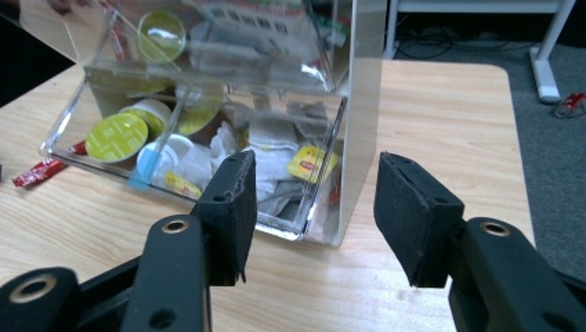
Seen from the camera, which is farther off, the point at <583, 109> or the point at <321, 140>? the point at <583, 109>
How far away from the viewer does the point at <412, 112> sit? approx. 365 millimetres
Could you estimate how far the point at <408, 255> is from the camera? approx. 84 millimetres
